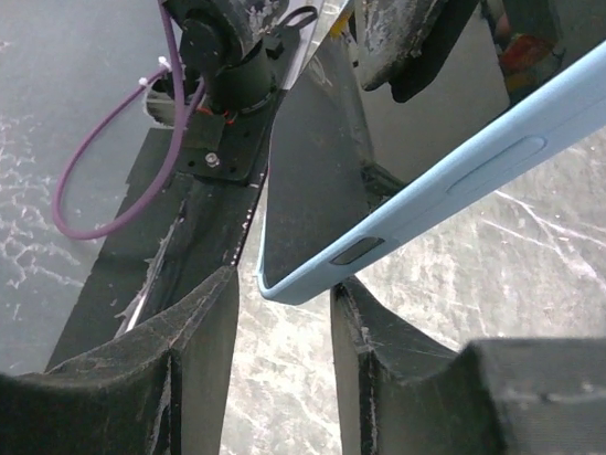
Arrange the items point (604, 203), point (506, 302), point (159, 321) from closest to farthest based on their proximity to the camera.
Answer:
point (159, 321)
point (506, 302)
point (604, 203)

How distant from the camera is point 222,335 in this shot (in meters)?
0.124

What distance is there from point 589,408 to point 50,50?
2.088 ft

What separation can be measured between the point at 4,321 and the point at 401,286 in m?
0.318

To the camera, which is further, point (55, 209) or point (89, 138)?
point (89, 138)

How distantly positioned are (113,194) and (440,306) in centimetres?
29.8

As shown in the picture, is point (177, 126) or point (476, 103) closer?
point (476, 103)

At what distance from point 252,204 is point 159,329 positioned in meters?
0.324

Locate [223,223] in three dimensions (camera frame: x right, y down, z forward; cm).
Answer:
(-6.8, -0.3, 40.9)

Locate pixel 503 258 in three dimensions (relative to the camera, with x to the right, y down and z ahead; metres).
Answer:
(0.155, 0.024, 0.368)

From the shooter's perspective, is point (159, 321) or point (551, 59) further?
point (159, 321)

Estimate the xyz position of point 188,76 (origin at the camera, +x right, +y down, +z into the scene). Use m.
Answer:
(-0.102, -0.134, 0.422)

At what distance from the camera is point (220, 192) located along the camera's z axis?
1.393 feet

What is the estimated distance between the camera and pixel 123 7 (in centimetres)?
56.5

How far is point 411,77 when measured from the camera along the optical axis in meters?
0.090

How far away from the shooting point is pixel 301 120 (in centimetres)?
13.7

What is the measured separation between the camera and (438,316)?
13.90 inches

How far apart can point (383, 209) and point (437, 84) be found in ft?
0.078

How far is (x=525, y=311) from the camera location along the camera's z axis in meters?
0.347

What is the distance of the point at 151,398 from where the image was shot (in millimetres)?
68

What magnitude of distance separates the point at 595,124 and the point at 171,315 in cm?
8.4

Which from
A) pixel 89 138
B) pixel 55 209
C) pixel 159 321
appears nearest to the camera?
pixel 159 321

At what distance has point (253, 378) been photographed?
1.137ft
